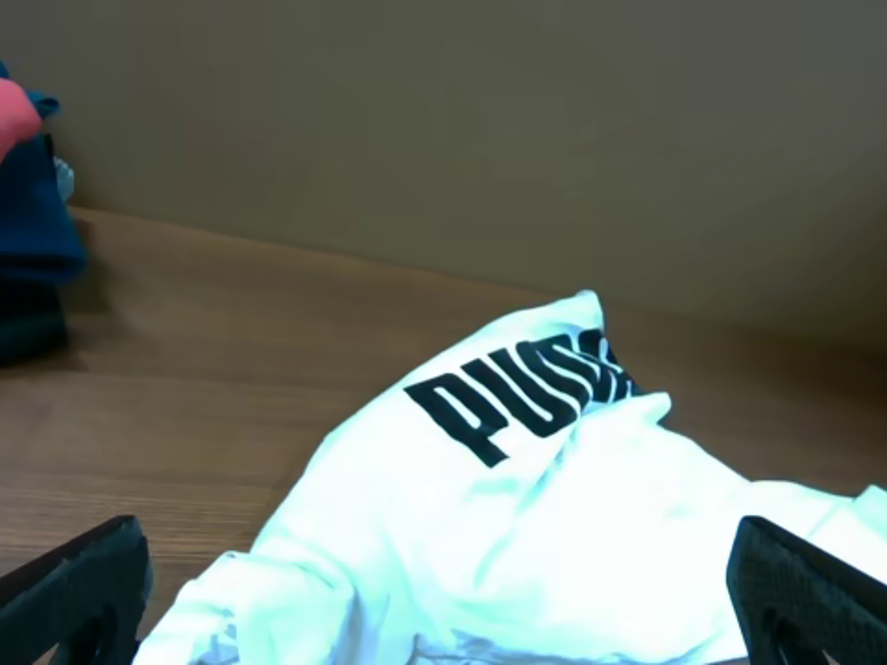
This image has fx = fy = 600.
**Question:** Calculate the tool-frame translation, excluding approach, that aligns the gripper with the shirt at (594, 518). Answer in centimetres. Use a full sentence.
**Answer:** It's 9.3 cm right and 19.4 cm down in the gripper's frame.

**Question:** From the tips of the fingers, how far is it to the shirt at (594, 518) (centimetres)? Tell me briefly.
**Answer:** Distance from the fingertips to the shirt at (594, 518): 30.2 cm.

